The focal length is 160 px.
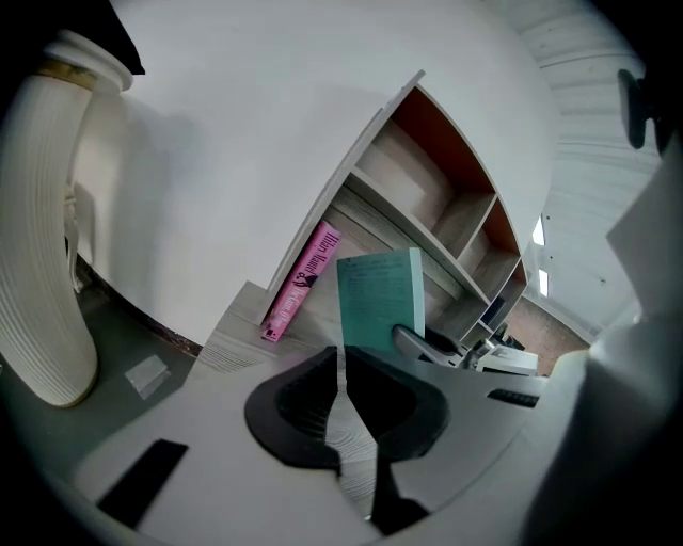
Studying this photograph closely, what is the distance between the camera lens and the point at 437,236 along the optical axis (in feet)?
1.344

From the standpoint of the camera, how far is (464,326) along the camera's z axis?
484mm

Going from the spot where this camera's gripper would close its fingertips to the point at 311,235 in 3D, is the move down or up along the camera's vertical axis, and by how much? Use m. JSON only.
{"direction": "up", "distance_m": 0.112}

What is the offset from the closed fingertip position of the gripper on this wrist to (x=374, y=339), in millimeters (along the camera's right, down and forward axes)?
(53, 71, 162)

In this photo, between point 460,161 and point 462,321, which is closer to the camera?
point 460,161

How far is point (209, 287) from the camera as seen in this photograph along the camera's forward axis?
0.379 meters

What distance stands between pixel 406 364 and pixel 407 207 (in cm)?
41.3

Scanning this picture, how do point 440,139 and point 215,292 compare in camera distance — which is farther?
point 215,292

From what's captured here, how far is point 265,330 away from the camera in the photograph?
0.906 feet

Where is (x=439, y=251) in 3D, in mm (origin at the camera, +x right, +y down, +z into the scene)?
(215, -42, 316)

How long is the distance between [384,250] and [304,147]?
0.322m

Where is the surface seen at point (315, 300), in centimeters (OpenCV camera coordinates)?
(-7.1, 8.7, 45.9)

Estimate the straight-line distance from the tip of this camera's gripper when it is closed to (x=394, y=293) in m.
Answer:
0.151

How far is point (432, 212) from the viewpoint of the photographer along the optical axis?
0.413 metres

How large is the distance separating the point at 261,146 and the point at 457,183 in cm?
50.9

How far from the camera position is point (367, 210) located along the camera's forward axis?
0.365m

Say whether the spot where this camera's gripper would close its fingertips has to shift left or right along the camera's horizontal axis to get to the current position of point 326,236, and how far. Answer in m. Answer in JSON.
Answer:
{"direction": "left", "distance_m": 0.028}

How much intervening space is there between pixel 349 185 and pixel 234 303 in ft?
1.140

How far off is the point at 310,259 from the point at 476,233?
380 millimetres

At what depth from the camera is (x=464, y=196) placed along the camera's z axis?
14.37 inches

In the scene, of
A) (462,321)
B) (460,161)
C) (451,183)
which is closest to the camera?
(460,161)

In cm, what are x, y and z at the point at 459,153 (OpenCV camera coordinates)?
(26.2, -25.8, 25.8)

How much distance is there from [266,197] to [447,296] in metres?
0.680

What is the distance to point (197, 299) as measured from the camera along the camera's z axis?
0.383 meters

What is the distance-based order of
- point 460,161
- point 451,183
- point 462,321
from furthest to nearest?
point 462,321 > point 451,183 > point 460,161

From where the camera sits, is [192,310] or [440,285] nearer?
[192,310]

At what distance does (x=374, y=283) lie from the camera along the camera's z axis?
0.267 metres
